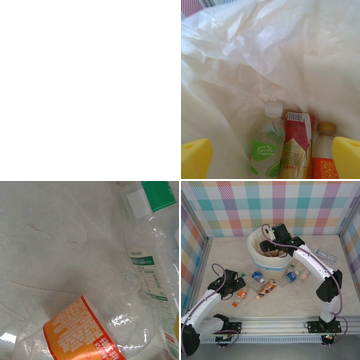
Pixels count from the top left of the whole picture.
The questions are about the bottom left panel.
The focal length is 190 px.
### left/right distance from the fingertips to the loose orange-labelled bottle @ (88, 332)
Tell me briefly.
About 0.5 cm to the right.

### The loose orange-labelled bottle @ (88, 332): how far in front of the fingers, along the direction the hand points? Tell me briefly.
It's 2.4 cm.

### In the image, to point at the loose orange-labelled bottle @ (88, 332), up or down for the end effector? Tell me briefly.
Down in the wrist-cam view.

